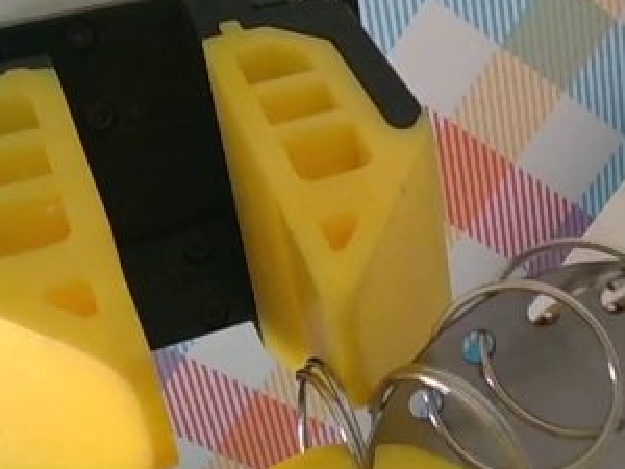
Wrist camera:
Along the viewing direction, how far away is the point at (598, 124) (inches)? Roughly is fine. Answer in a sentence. Seen from the camera, the point at (598, 124) lies at a depth of 32 in.
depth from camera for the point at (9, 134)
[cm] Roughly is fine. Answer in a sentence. The point at (9, 134) is at a depth of 11 cm.
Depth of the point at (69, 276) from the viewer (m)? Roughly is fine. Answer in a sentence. Looking through the camera, the point at (69, 276) is about 0.09 m away.
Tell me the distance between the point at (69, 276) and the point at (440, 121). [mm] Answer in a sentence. Taking depth into account, the point at (69, 276) and the point at (440, 121) are 733 mm apart.
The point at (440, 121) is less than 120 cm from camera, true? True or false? true
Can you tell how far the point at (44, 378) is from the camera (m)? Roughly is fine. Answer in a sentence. The point at (44, 378) is at a depth of 0.09 m.
